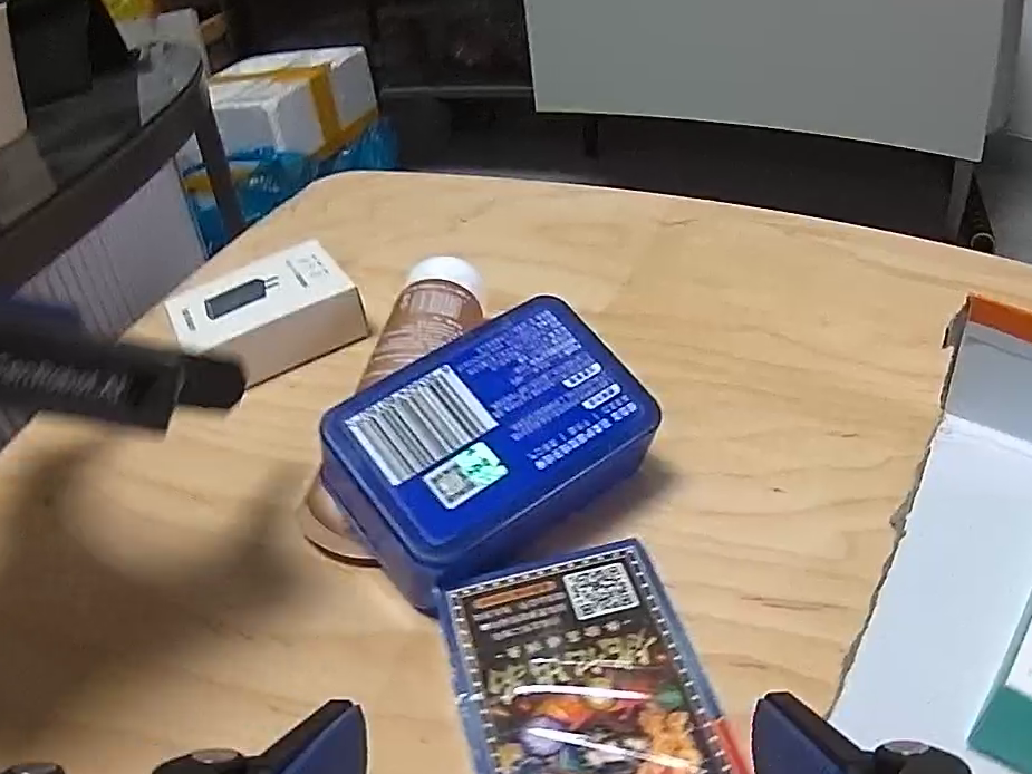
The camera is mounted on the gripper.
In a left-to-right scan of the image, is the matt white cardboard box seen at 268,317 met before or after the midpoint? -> before
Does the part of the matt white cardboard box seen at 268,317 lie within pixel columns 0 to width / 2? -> yes
